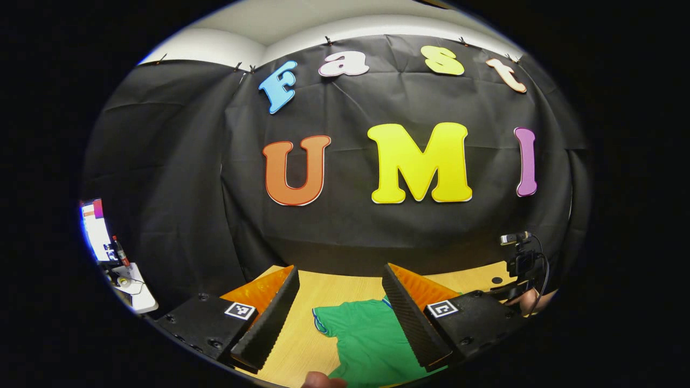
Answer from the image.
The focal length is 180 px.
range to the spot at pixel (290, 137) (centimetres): 66.9
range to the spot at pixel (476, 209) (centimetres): 45.6
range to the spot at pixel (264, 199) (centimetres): 69.5
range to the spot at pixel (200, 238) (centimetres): 57.7
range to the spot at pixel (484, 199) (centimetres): 43.4
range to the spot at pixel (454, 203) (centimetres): 49.9
